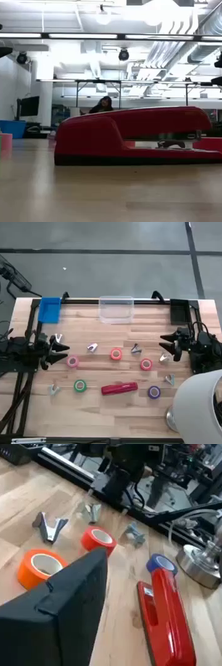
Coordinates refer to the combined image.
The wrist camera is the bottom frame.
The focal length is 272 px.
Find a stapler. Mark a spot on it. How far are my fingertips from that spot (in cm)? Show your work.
Where the fingertips would meet: pixel (165, 565), depth ≈ 11.0 cm
Stapler: pixel (165, 615), depth ≈ 37.6 cm
Forward = object depth − fingertip depth = 37.6 − 11.0 = 26.6 cm
Right of the fingertips ≈ 2.5 cm
Down from the fingertips ≈ 11.6 cm
Total distance = √(forward² + right² + down²) = √(26.6² + 2.5² + 11.6²) = 29.1 cm
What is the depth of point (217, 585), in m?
0.666
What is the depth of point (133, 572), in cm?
51.9
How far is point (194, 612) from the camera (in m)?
0.519
